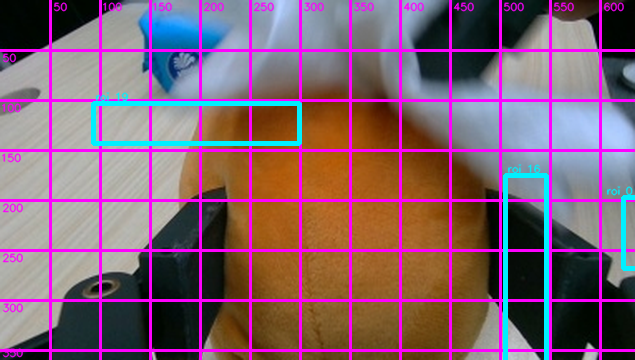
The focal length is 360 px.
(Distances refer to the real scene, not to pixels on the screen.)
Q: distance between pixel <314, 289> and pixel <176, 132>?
0.254 meters
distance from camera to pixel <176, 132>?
0.290 meters
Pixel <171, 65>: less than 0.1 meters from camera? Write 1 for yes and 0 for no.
0
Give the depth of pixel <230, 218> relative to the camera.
0.080 meters
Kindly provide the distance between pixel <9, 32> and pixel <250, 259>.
1.960 meters
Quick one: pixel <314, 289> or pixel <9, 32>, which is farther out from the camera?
pixel <9, 32>
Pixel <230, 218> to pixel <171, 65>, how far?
0.257 meters
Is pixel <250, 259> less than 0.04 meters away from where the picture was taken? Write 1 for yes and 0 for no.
0
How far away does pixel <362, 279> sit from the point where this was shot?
0.070 meters
